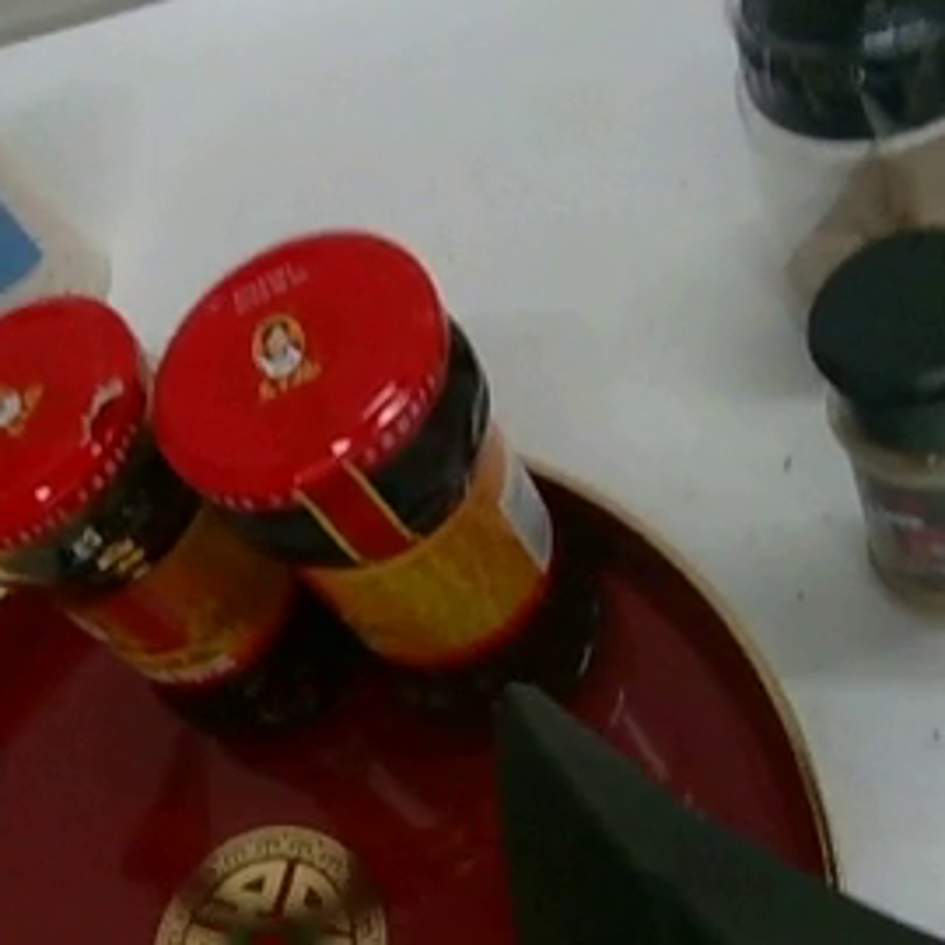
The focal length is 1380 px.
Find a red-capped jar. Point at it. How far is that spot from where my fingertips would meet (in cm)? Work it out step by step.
Where the fingertips would meet: at (239, 723), depth ≈ 14.9 cm
Red-capped jar: at (323, 393), depth ≈ 27.3 cm
Ahead = object depth − fingertip depth = 27.3 − 14.9 = 12.4 cm
Right of the fingertips ≈ 1.2 cm
Down from the fingertips ≈ -4.9 cm
Total distance = √(ahead² + right² + down²) = √(12.4² + 1.2² + (-4.9)²) = 13.4 cm
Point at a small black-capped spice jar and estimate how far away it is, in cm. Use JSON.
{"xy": [922, 323], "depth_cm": 25.8}
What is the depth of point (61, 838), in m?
0.422
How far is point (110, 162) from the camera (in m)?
0.582
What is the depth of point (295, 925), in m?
0.372
